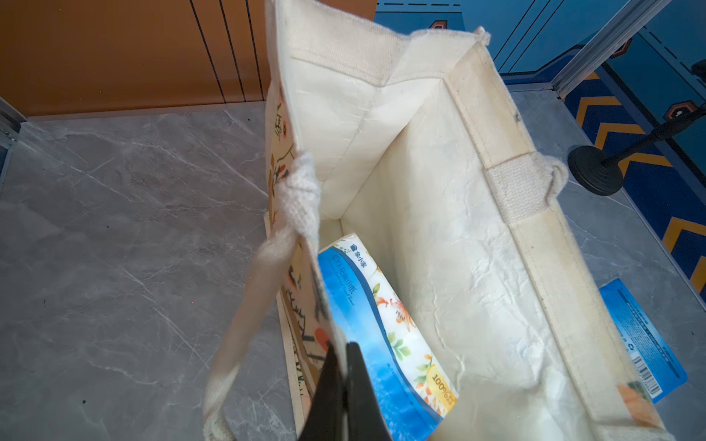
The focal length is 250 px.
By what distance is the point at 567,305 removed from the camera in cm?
15.4

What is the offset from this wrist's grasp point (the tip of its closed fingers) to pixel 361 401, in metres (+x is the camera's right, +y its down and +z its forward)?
(0.004, -0.004, -0.028)

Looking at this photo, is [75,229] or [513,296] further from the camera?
[75,229]

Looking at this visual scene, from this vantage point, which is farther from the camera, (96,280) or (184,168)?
(184,168)

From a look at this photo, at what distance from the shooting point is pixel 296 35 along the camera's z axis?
0.419 feet

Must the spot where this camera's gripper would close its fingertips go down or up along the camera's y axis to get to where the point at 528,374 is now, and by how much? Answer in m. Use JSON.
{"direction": "down", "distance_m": 0.046}

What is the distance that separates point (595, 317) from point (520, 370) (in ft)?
0.178

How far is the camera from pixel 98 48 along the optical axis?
1.176ft

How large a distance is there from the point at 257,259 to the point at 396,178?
16.8cm

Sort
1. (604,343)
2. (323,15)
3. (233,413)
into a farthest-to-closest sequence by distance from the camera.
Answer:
(233,413), (604,343), (323,15)

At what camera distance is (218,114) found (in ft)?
1.490

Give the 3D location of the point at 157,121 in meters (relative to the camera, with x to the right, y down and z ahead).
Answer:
(-0.330, -0.155, 0.430)

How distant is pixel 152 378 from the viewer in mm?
296

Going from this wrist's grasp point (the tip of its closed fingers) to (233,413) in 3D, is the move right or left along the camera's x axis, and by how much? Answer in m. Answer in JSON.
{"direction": "left", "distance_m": 0.136}

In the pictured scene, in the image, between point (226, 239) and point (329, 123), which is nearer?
point (329, 123)

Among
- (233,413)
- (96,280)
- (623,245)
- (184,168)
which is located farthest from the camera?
(623,245)

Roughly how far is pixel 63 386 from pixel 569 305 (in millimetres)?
498

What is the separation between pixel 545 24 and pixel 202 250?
794 mm

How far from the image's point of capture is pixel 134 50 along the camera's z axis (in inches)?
14.62

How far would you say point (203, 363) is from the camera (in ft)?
1.015

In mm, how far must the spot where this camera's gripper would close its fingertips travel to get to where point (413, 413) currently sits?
113

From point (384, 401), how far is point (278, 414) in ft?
0.667

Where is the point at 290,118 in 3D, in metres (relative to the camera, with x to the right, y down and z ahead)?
(-0.022, -0.036, 0.098)

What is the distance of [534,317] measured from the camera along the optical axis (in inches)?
6.35

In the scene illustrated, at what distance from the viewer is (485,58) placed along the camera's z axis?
172mm

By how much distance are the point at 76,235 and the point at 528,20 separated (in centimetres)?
87.4

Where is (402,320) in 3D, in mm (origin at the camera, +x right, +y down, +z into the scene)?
(43, 76, 193)
